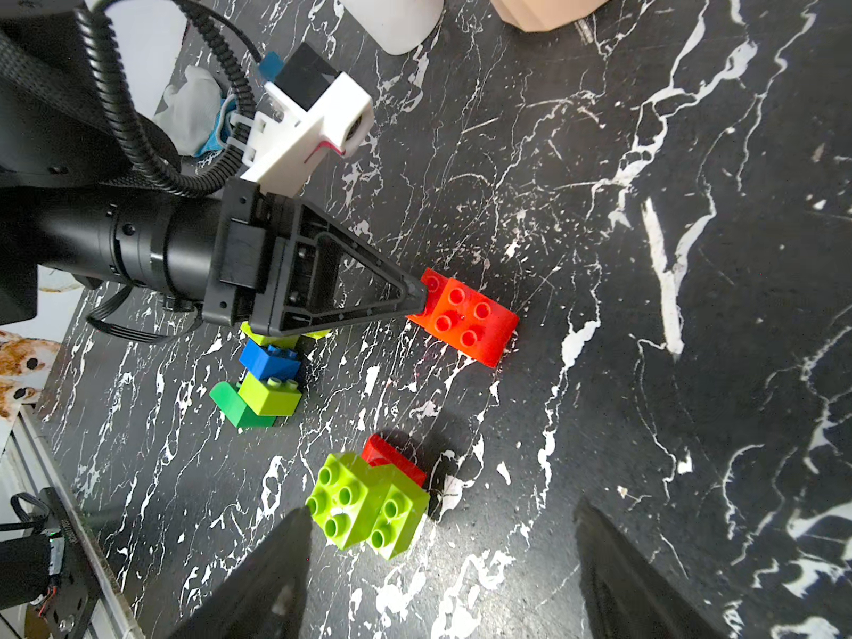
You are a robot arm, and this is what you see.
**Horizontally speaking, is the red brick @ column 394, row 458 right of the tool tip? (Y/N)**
N

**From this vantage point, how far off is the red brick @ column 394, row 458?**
8.8 in

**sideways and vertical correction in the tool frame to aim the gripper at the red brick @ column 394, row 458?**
left by 1.3 in, down by 3.2 in

